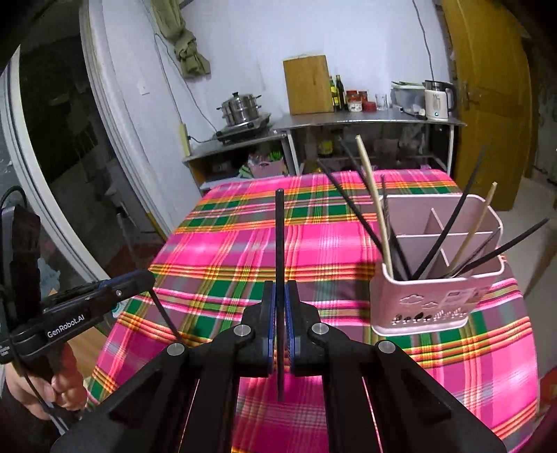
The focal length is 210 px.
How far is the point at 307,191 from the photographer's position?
0.534 m

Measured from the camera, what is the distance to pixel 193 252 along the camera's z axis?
0.448 m

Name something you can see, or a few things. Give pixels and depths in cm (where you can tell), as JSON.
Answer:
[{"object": "dark doorway", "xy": [63, 122]}, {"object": "steamer pot", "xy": [240, 108], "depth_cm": 119.4}, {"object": "pink divided utensil holder", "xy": [435, 296], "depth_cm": 16.3}, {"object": "wooden block", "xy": [306, 85], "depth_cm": 123.1}, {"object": "table stand metal shelves", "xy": [366, 122], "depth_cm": 97.2}, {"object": "kettle", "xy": [437, 99], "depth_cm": 74.4}]

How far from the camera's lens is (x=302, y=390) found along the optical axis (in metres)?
0.200

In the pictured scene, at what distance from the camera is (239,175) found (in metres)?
1.434

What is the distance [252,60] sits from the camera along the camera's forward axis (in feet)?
3.938

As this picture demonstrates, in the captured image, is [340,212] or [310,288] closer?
[310,288]

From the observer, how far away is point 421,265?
0.186 m

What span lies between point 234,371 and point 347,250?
0.319 metres

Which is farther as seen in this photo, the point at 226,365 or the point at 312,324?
the point at 312,324

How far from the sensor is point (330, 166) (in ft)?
5.101

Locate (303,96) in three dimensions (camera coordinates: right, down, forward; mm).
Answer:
(187, -978, 1293)

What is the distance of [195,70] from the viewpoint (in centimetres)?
120.8

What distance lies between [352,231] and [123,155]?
4.438 feet

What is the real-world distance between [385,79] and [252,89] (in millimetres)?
999

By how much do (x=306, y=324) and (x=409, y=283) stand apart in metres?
0.128

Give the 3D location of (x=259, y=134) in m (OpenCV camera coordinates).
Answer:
(-0.107, -0.609, 1.207)

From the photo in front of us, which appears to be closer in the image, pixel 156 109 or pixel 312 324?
pixel 312 324
